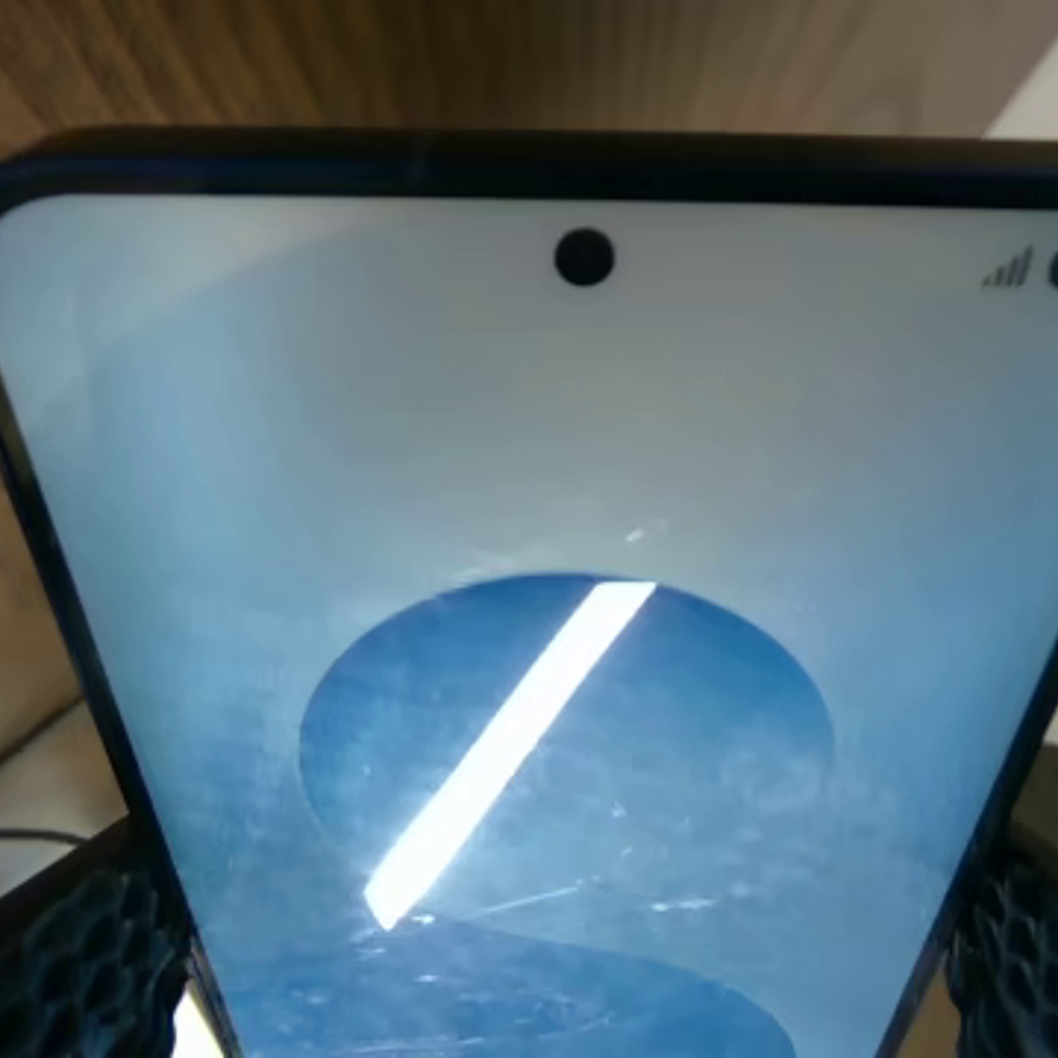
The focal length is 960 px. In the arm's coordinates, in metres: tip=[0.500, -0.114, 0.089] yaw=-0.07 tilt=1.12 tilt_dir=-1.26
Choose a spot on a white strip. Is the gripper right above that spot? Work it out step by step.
White strip: pixel (430, 841)
Going straight down, the gripper lands at: (535, 868)
Offset right in the image ~ -0.004 m
Offset up in the image ~ 0.015 m
Image right, in the arm's axes = (cos(yaw), sin(yaw)) = (cos(-0.07), sin(-0.07)) = (0.998, -0.070)
Image up, in the arm's axes = (-sin(yaw), cos(yaw)) = (0.070, 0.998)
Move = offset right * image right + offset up * image up = -0.004 * (0.998, -0.070) + 0.015 * (0.070, 0.998) = (-0.003, 0.015) m
Target = tip + move = (0.500, -0.114) + (-0.003, 0.015) = (0.497, -0.099) m
Length of the move = sqrt((-0.003)**2 + 0.015**2) = 0.015 m
Lined up (within 0.02 m)? 0.015 < 0.02, so yes
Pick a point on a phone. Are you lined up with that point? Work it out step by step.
Phone: pixel (586, 459)
Going straight down, the gripper lands at: (535, 868)
Offset right in the image ~ 0.022 m
Offset up in the image ~ 0.040 m
Image right, in the arm's axes = (cos(yaw), sin(yaw)) = (cos(-0.07), sin(-0.07)) = (0.998, -0.070)
Image up, in the arm's axes = (-sin(yaw), cos(yaw)) = (0.070, 0.998)
Move = offset right * image right + offset up * image up = 0.022 * (0.998, -0.070) + 0.040 * (0.070, 0.998) = (0.025, 0.038) m
Target = tip + move = (0.500, -0.114) + (0.025, 0.038) = (0.525, -0.076) m
Length of the move = sqrt(0.025**2 + 0.038**2) = 0.045 m
Lined up (within 0.02 m)? 0.045 >= 0.02, so no
